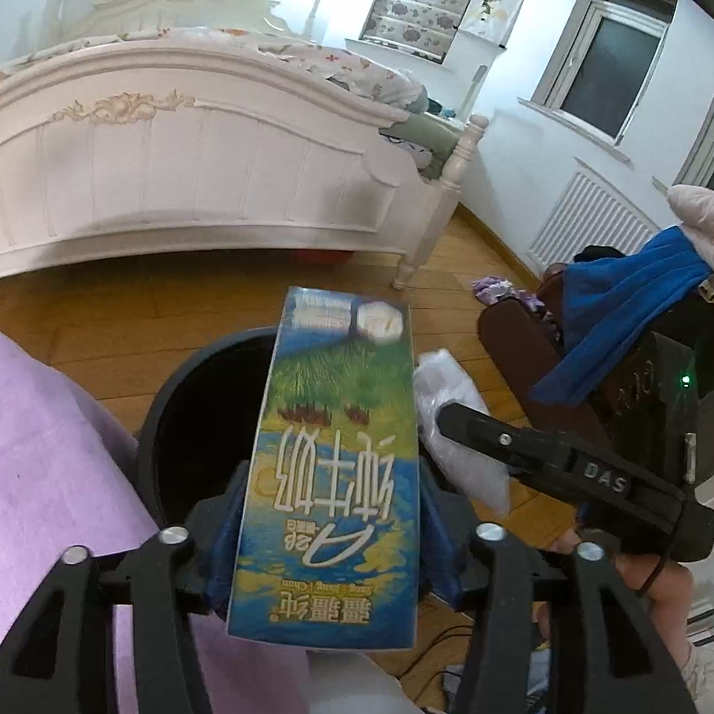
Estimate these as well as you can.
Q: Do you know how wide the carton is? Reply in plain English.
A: The real width of the carton is roughly 51 millimeters.
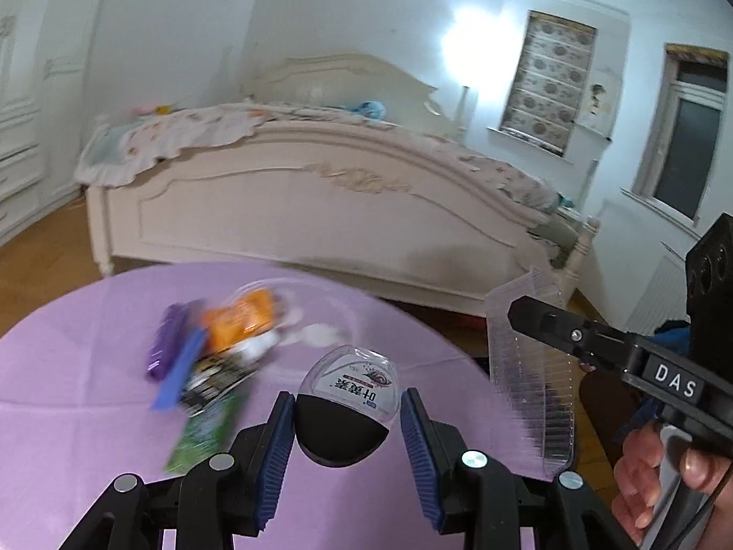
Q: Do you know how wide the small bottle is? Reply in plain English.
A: The real width of the small bottle is roughly 37 millimeters.
